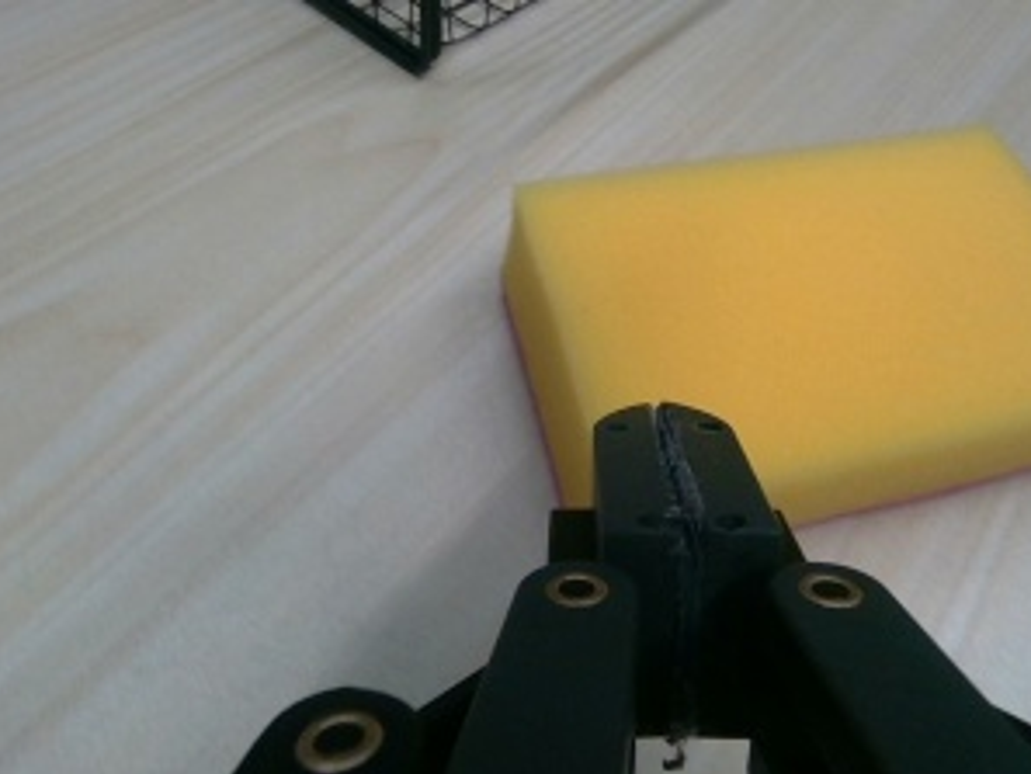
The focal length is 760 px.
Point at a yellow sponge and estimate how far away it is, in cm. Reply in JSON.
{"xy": [859, 296], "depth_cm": 13.9}
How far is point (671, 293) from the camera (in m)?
0.13
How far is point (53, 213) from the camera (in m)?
0.16
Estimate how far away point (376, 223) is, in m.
0.17
